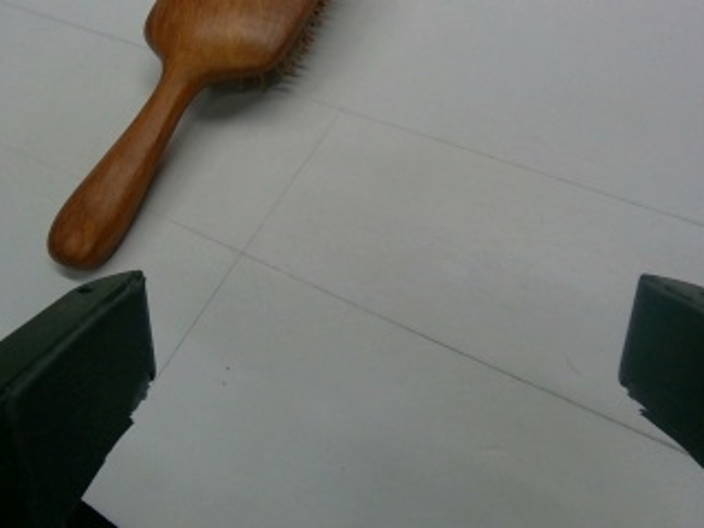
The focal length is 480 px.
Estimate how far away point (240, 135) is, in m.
0.243
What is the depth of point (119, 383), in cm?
7.9
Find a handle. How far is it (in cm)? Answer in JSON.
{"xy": [95, 214], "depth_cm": 20.4}
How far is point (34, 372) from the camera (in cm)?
6.0
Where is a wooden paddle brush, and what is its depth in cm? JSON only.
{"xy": [218, 40], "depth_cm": 22.2}
